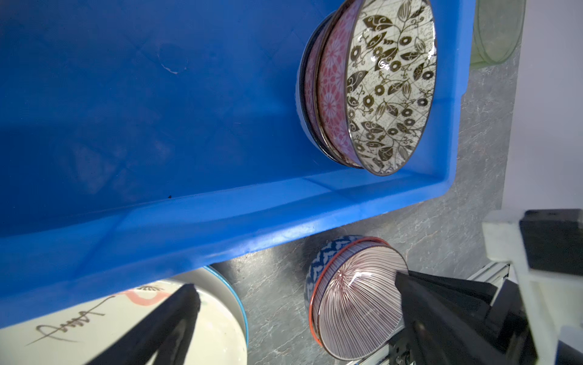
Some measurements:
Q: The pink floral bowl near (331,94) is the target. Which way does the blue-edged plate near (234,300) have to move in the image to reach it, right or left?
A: Right
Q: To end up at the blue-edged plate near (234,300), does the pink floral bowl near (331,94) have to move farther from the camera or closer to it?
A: Farther
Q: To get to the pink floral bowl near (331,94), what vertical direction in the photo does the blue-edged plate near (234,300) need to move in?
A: Up
